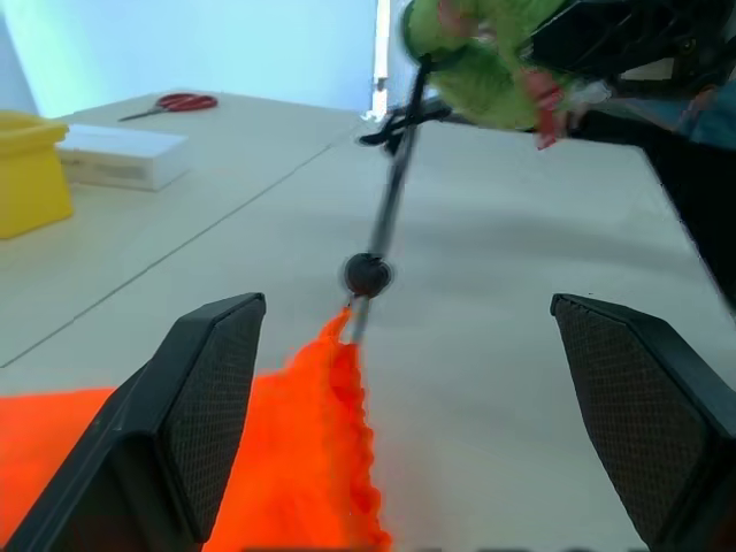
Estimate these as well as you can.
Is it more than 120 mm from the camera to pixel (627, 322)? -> No
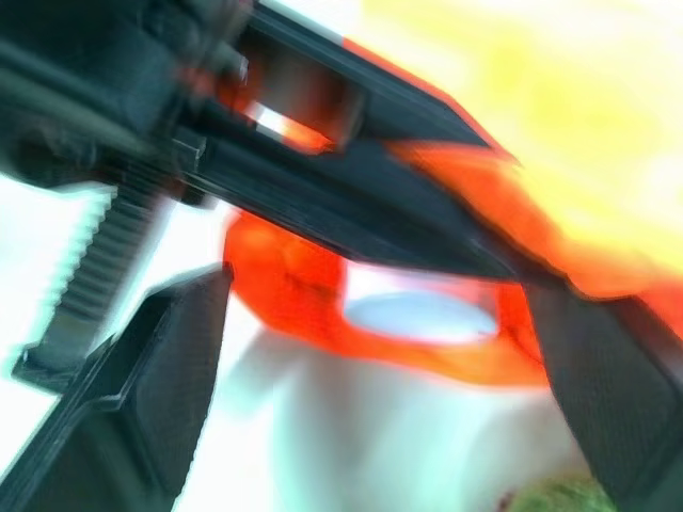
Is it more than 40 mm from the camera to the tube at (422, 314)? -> Yes
